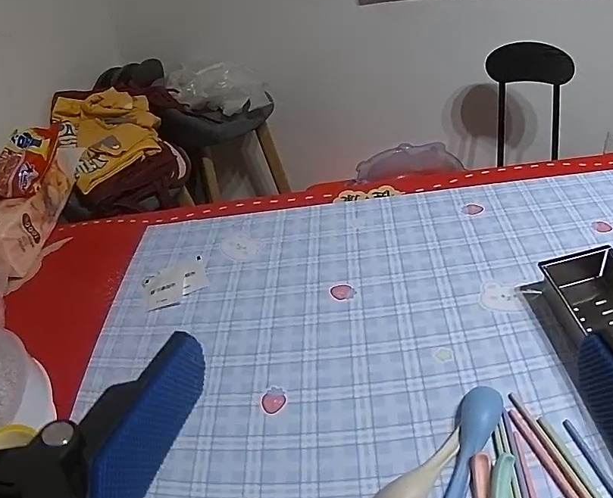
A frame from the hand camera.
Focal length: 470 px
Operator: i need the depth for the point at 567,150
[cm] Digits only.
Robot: 143.2
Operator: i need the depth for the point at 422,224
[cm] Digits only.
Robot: 61.3
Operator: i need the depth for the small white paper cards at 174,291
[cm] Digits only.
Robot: 60.0
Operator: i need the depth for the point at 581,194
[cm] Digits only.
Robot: 59.3
